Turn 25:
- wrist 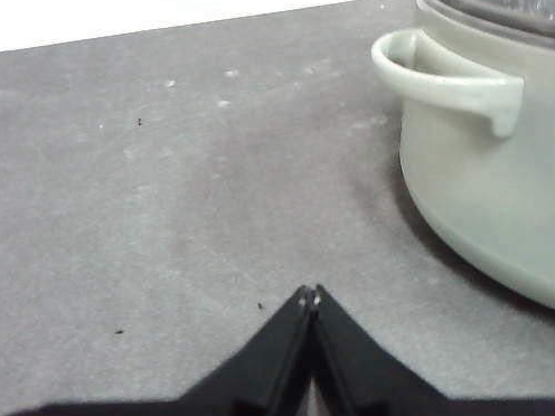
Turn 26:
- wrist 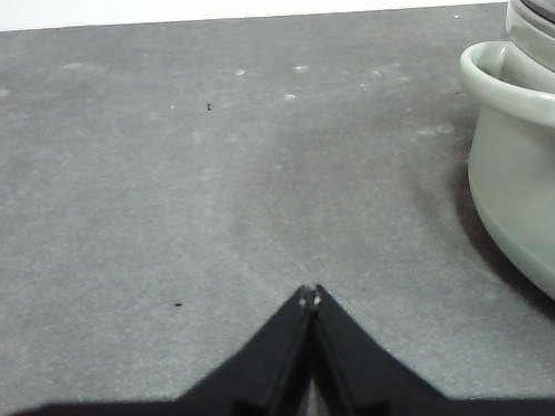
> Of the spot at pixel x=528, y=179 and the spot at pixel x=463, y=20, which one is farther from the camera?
the spot at pixel x=463, y=20
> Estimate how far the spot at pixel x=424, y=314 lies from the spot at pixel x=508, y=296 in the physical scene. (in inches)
approx. 1.9 inches
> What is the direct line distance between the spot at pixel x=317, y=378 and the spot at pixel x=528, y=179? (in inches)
approx. 6.4 inches
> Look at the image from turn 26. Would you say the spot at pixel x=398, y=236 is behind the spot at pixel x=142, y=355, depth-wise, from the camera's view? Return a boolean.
true
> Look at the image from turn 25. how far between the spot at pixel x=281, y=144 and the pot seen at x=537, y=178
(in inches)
approx. 9.4 inches
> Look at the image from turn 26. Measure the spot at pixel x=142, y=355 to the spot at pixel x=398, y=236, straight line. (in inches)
approx. 6.4 inches
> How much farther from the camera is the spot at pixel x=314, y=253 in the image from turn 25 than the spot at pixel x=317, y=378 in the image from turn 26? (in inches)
7.4 inches
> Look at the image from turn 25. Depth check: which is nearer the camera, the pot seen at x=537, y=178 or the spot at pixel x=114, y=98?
the pot seen at x=537, y=178
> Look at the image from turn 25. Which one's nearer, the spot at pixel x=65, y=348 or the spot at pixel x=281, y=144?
the spot at pixel x=65, y=348
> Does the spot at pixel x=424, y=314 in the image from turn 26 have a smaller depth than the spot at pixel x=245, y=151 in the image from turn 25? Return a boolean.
true
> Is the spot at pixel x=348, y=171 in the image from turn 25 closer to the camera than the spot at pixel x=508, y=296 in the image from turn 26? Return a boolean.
false
